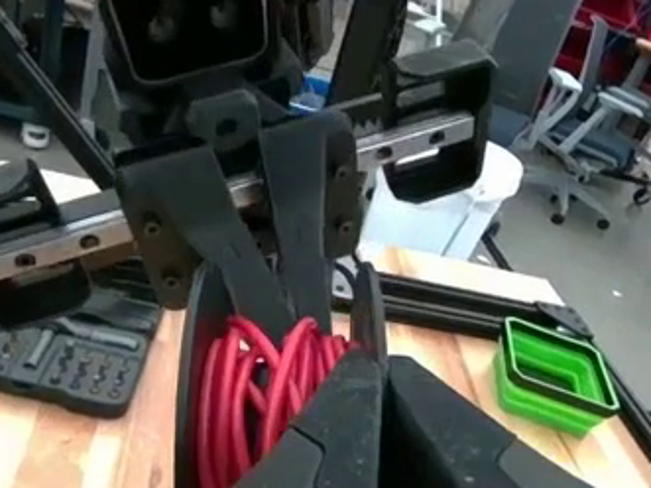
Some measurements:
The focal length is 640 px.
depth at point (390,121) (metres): 0.219
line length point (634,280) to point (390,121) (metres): 3.302
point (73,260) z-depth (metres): 0.216
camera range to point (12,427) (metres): 0.445
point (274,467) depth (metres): 0.065
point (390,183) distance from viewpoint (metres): 0.242
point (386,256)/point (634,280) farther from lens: point (634,280)
